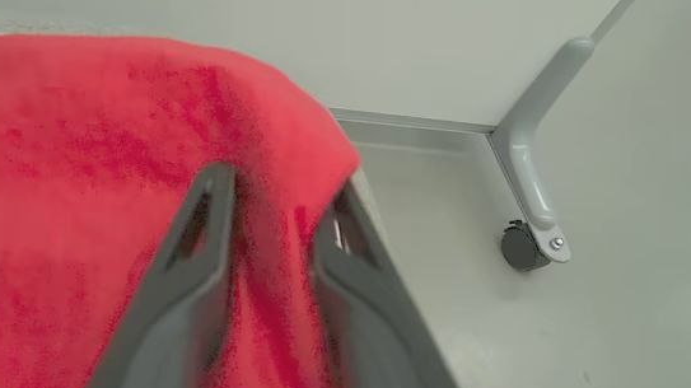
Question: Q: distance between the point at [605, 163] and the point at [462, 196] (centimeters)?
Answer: 32.0

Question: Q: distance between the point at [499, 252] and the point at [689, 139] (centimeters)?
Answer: 58.0

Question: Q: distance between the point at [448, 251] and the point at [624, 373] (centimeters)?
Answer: 27.0

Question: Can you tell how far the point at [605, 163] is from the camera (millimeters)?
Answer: 1132

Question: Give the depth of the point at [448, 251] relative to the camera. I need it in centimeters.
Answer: 87.0

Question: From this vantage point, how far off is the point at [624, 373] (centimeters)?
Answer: 89.1

